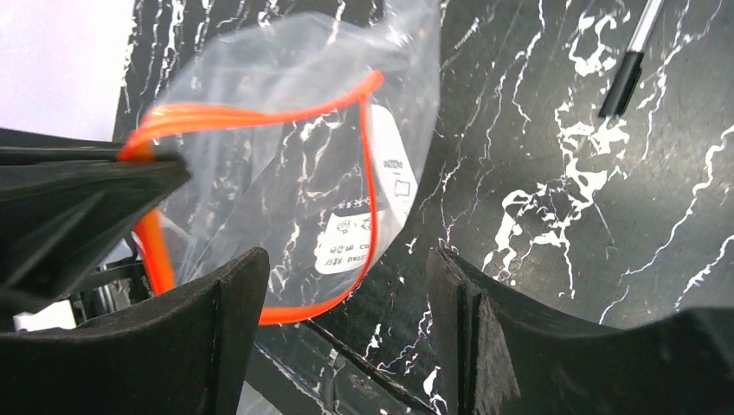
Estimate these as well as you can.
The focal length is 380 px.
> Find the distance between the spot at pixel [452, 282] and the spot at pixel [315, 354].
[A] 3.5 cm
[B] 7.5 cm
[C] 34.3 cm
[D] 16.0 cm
[C]
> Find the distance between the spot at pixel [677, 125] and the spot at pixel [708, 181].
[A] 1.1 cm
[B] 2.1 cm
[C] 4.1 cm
[C]
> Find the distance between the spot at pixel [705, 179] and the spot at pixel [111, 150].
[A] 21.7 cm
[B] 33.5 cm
[B]
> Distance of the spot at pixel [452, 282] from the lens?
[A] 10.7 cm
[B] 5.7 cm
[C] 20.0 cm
[A]
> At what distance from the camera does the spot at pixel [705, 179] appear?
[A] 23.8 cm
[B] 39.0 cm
[A]
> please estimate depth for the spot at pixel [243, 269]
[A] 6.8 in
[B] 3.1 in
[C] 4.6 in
[C]
